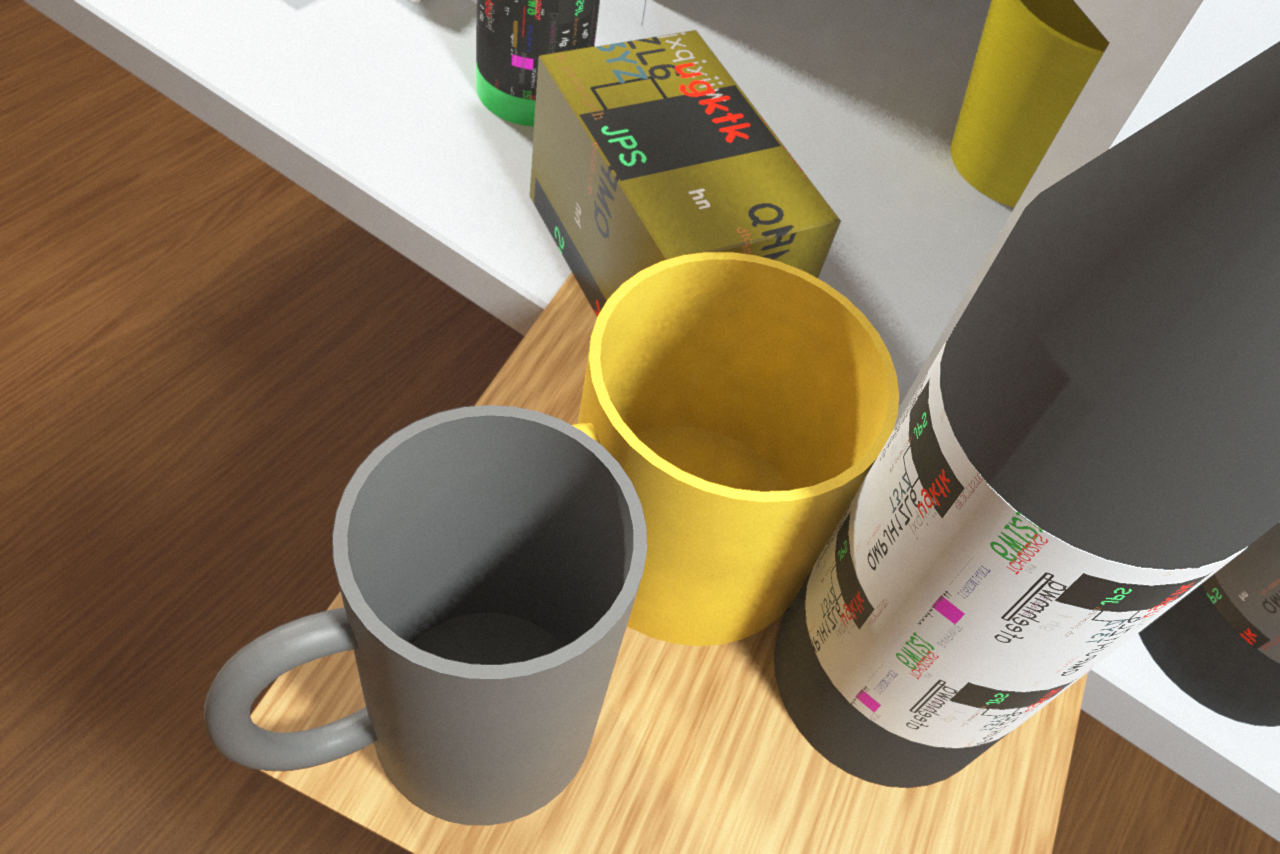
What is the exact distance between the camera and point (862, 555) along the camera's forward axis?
0.881 feet

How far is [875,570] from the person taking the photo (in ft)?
0.861

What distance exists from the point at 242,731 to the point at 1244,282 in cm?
22.5

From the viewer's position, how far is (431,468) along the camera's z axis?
0.258 metres

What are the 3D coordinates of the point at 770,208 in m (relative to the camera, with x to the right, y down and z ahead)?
(0.046, -0.077, 0.366)

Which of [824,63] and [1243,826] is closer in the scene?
[824,63]

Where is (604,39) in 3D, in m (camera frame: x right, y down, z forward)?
(-0.018, -0.199, 0.533)

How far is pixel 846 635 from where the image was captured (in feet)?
0.936

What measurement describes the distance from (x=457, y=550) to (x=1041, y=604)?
15.8 cm

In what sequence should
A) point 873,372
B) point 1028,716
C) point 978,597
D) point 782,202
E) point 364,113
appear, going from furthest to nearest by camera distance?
point 364,113
point 782,202
point 873,372
point 1028,716
point 978,597

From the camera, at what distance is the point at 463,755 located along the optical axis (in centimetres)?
25.1

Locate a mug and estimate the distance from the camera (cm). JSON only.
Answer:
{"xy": [468, 585], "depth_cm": 32.0}

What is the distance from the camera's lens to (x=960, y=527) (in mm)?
225

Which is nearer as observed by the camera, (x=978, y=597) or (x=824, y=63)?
(x=978, y=597)

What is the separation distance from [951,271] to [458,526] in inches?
10.15

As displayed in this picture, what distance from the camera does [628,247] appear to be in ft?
1.219

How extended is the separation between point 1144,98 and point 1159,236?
0.080 m

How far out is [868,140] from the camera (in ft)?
1.597
